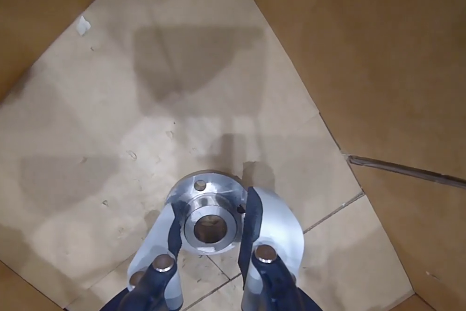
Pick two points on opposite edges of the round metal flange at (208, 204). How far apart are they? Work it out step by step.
Actual span ≈ 4.9 cm
Edges: (197, 172), (226, 251)
Span in the image = √((226 − 197)² + (251 − 172)²) = 84 px
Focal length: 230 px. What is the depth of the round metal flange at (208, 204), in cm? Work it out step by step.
Depth = focal length × actual span ÷ span in the image = 230 × 4.9 ÷ 84 = 13.4 cm
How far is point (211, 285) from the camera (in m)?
0.170
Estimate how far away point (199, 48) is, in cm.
12.1
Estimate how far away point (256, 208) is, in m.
0.104
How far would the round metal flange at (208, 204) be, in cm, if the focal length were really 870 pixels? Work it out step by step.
Depth = focal length × actual span ÷ span in the image = 870 × 4.9 ÷ 84 = 50.8 cm
